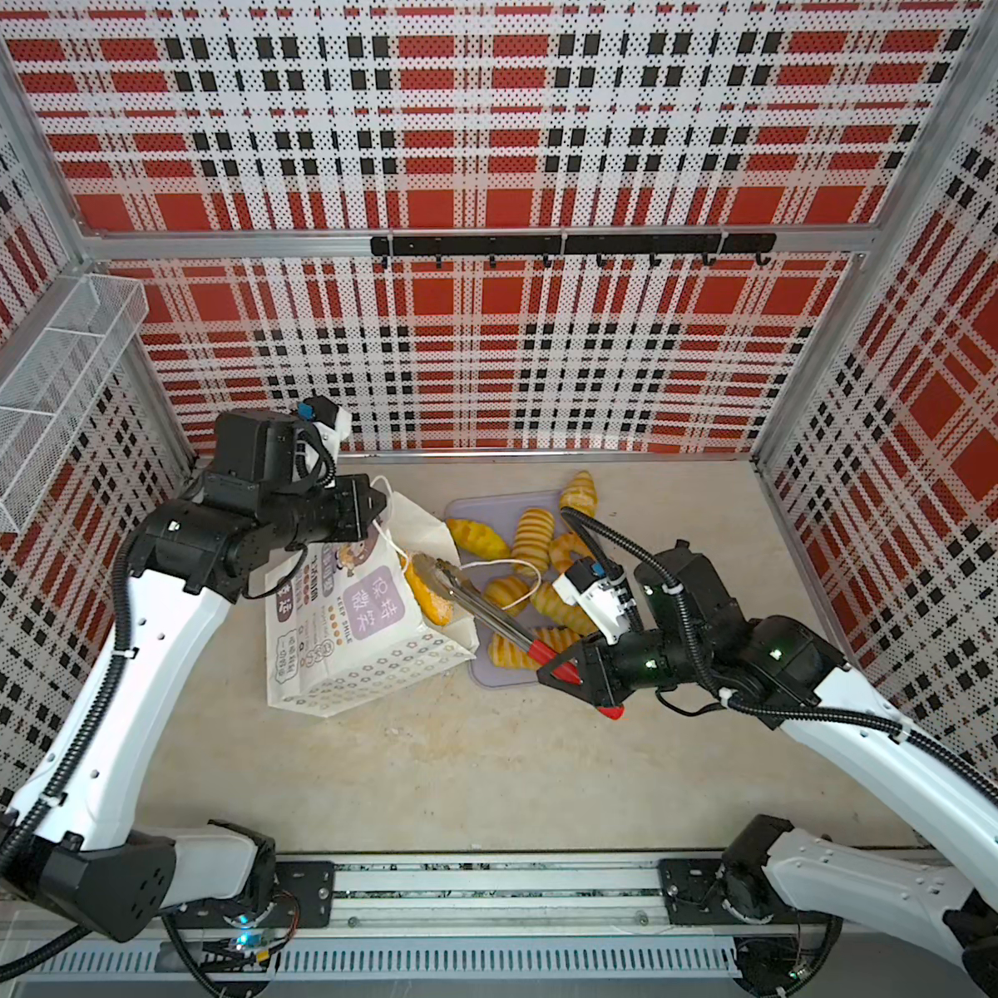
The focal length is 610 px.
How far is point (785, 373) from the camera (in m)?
1.127
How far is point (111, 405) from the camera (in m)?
1.027
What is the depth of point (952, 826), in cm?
42.2
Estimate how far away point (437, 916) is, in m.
0.741
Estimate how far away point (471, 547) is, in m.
1.065
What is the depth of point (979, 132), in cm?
76.6
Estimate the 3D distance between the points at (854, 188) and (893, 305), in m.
0.182
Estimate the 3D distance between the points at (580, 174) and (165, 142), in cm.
56.7
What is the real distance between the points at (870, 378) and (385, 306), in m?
0.789
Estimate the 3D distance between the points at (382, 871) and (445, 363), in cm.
81.9
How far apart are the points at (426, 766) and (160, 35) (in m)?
0.988
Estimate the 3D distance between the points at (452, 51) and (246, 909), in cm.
103.2
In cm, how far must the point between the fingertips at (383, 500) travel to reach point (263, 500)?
18.4
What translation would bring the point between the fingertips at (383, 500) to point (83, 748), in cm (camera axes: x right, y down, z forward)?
-16.2, 16.9, -30.1
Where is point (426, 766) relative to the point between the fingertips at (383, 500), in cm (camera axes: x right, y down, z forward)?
4.2, 36.9, 15.7
